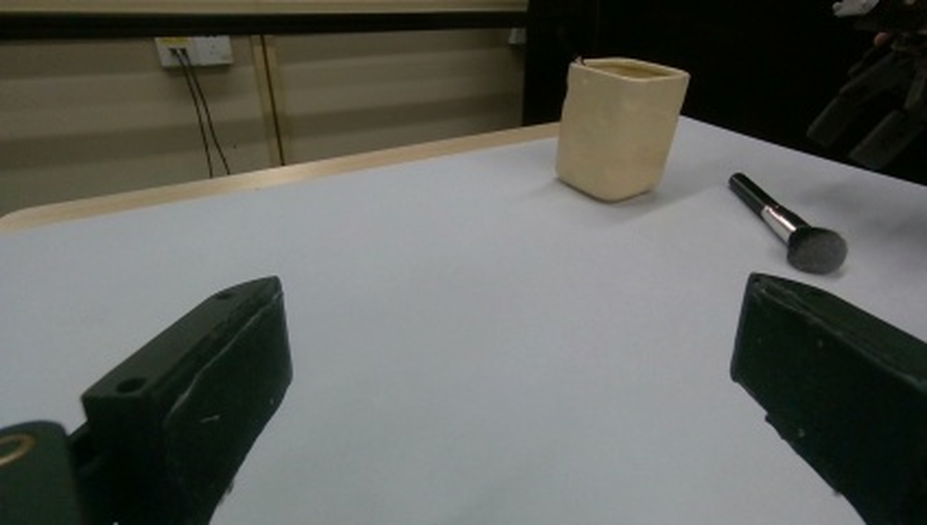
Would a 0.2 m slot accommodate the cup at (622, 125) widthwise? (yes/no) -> Yes.
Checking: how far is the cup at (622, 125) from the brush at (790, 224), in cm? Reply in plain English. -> The cup at (622, 125) and the brush at (790, 224) are 15 cm apart.
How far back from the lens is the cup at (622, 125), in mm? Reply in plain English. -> The range from the camera to the cup at (622, 125) is 386 mm.
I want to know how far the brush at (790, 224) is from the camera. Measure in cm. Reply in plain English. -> The distance from the camera to the brush at (790, 224) is 37 cm.
